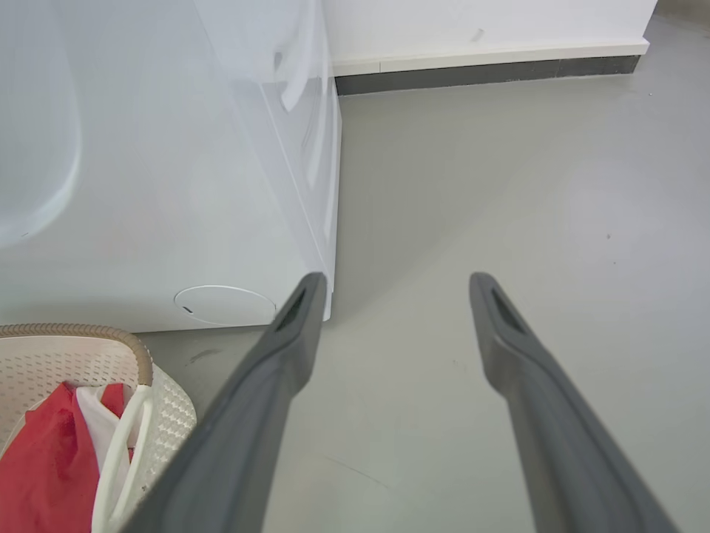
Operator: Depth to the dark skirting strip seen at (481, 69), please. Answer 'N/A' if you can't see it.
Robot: About 77.1 cm.
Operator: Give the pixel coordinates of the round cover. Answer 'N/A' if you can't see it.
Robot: (225, 305)
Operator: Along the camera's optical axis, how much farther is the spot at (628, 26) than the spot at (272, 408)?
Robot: 59.7 cm, approximately.
